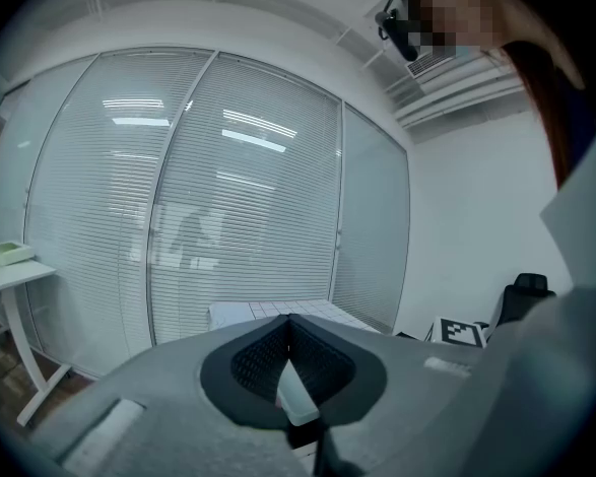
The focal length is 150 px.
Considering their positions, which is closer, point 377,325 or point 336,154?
point 336,154

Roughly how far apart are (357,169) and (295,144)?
20.79 inches

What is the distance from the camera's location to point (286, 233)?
84.2 cm

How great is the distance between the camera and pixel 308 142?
2.930 feet

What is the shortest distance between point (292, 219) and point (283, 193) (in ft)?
0.51

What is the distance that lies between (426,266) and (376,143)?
1329 mm

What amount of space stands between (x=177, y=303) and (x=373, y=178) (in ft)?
5.20

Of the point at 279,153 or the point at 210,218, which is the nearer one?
the point at 210,218

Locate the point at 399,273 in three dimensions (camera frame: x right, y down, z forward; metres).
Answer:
(1.035, 0.355, 1.385)

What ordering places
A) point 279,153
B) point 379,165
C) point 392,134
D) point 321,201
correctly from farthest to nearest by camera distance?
point 392,134 > point 379,165 > point 321,201 > point 279,153

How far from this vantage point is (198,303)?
64.2cm

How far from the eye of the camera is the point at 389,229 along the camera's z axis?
1.27 meters

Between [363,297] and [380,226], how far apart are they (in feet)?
1.98

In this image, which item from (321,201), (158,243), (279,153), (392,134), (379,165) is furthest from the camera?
(392,134)

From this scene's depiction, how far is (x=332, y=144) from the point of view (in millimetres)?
978

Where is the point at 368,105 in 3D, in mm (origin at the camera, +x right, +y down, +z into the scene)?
(717, -1350, 1186)

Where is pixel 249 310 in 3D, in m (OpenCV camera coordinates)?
(-0.223, 0.331, 0.648)

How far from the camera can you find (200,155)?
632 mm

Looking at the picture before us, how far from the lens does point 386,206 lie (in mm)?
1247

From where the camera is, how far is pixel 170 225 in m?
0.59

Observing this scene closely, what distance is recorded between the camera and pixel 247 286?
2.456ft

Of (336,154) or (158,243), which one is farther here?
(336,154)

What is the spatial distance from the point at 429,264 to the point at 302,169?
1.57 m
